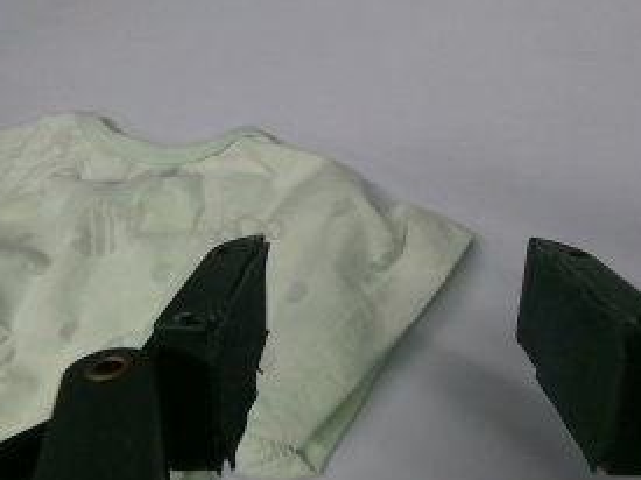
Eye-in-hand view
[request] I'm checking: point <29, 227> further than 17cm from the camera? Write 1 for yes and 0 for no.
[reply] 1
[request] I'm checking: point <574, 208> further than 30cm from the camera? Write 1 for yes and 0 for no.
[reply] 0
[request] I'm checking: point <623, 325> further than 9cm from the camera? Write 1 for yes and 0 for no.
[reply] 0
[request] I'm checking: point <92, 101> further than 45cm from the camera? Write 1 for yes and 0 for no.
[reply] 0
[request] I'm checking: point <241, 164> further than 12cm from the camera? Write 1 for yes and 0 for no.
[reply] 1
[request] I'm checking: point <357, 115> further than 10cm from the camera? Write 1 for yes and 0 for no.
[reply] 1
